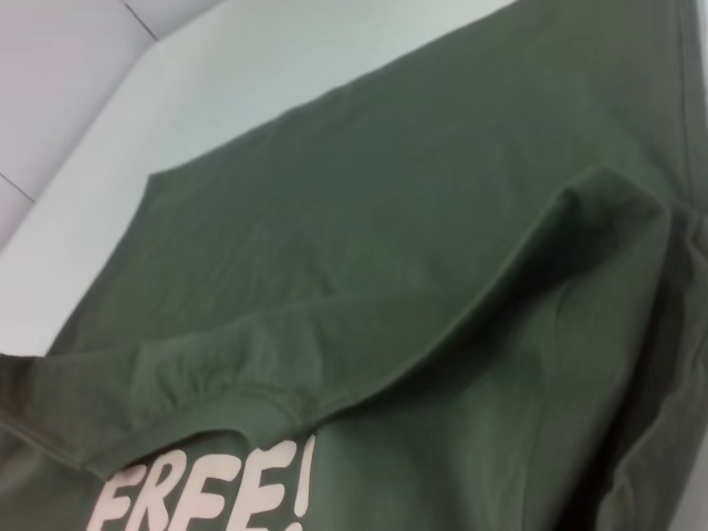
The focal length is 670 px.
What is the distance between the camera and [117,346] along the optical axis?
52.1 cm

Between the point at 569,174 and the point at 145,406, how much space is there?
299 mm

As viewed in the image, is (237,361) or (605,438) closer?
(605,438)

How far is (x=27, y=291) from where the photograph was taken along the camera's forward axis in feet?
2.428

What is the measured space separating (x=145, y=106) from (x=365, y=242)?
64.6 cm

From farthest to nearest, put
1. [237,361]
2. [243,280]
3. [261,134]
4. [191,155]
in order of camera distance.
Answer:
[191,155] → [261,134] → [243,280] → [237,361]

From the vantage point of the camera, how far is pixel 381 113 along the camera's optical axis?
1.696ft

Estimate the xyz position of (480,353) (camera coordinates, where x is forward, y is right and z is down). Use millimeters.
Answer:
(304, 55, 39)

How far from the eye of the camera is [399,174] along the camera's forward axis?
446mm

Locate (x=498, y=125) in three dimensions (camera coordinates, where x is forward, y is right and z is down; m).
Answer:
(0.416, 0.085, -0.088)

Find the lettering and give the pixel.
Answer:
(200, 491)

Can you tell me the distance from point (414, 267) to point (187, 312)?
201 mm

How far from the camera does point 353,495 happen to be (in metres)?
0.294

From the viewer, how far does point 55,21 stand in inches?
41.13

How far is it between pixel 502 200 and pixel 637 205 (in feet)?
0.258

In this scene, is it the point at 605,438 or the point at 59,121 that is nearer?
the point at 605,438

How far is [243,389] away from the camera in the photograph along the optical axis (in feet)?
1.283

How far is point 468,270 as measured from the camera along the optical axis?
34.6 cm
